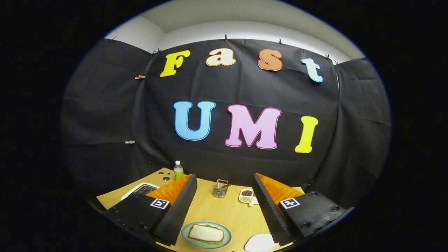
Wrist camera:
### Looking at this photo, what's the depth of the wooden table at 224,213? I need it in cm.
43.6 centimetres

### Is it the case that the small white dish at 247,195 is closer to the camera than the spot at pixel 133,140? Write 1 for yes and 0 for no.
1

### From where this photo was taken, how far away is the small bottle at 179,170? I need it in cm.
63.9 centimetres

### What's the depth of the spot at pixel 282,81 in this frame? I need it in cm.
68.9 centimetres

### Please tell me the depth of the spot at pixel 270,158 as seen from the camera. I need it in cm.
73.7 centimetres

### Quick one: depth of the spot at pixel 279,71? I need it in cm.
68.3 centimetres

